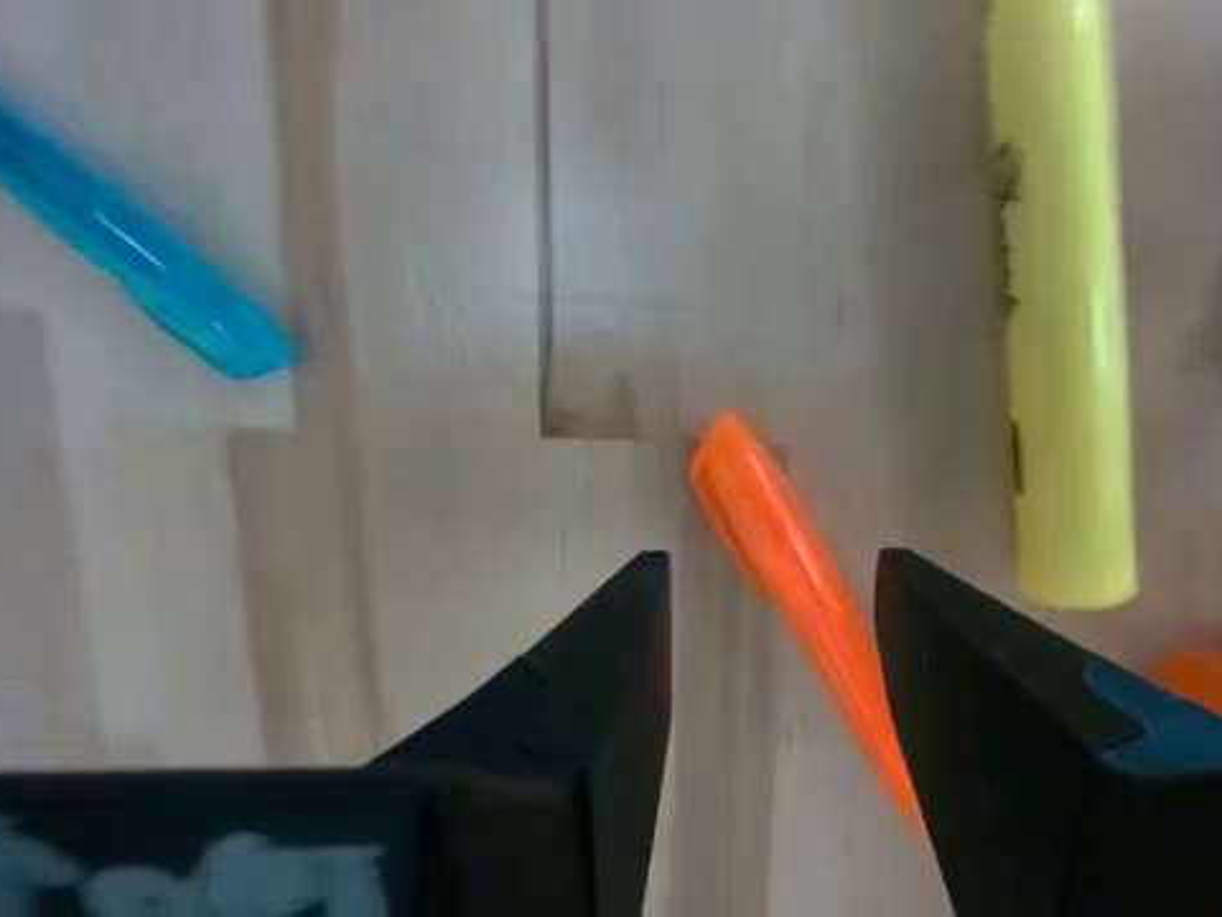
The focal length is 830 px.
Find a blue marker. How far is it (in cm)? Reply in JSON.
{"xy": [197, 304], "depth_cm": 13.3}
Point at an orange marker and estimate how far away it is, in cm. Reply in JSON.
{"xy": [742, 485], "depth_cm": 13.7}
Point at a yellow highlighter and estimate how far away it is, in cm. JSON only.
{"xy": [1052, 87], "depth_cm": 11.7}
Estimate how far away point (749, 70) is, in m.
0.131
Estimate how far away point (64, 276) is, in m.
0.140
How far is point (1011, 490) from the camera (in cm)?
14.3
